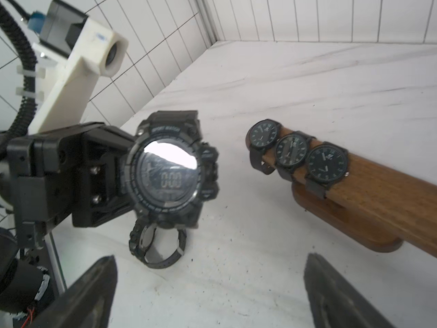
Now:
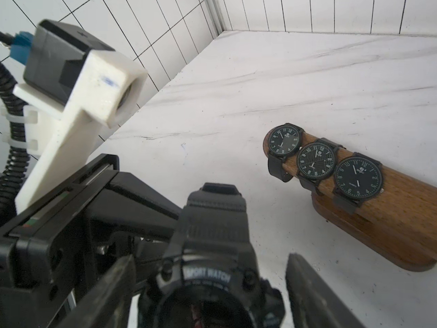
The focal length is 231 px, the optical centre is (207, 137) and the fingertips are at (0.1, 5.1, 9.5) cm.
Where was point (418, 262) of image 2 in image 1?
[385, 243]
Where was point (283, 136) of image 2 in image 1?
[263, 130]
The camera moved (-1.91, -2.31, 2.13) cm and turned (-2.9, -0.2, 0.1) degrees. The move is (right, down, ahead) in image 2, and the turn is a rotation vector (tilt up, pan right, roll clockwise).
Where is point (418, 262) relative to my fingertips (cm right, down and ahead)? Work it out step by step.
Same point in image 1: (385, 243)
Lens distortion: small
Without the rotation = (385, 243) rotated by (2.9, 0.2, -0.1) degrees = (383, 229)
Shift in x = 383 − 418 = -35 px
Pixels from centre = 383 − 207 = 176 px
Depth = (focal length × move right − pixels from centre × move ahead) ÷ shift = (231 × (-1.91) − 176 × 2.13) ÷ (-35) = (-441.21 − 374.88) ÷ (-35) = -816.09 ÷ (-35) = 23.3 cm
Right of the camera ≈ 21.3 cm
Down from the camera ≈ 11.8 cm
From the fingertips = (right, down, depth) − fingertips = (21.3, 11.8, 23.3) − (0.1, 5.1, 9.5) = (21.2, 6.7, 13.8) cm
Is that point where the fingertips would close? no
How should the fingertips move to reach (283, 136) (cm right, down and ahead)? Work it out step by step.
Same point in image 1: (263, 130)
Lens distortion: small
Without the rotation = (263, 130) rotated by (2.9, 0.2, -0.1) degrees = (264, 118)
Shift in x = 264 − 283 = -19 px
Pixels from centre = 264 − 207 = 57 px
Depth = (focal length × move right − pixels from centre × move ahead) ÷ shift = (231 × (-1.91) − 57 × 2.13) ÷ (-19) = (-441.21 − 121.41) ÷ (-19) = -562.62 ÷ (-19) = 29.6 cm
Right of the camera = (x − centre x) × depth ÷ focal length = (283 − 207) × 29.6 ÷ 231 = 9.7 cm
Down from the camera = (y − centre y) × depth ÷ focal length = (136 − 137) × 29.6 ÷ 231 = -0.1 cm
From the fingertips = (right, down, depth) − fingertips = (9.7, -0.1, 29.6) − (0.1, 5.1, 9.5) = (9.6, -5.2, 20.1) cm
Is that point where the fingertips would close? no
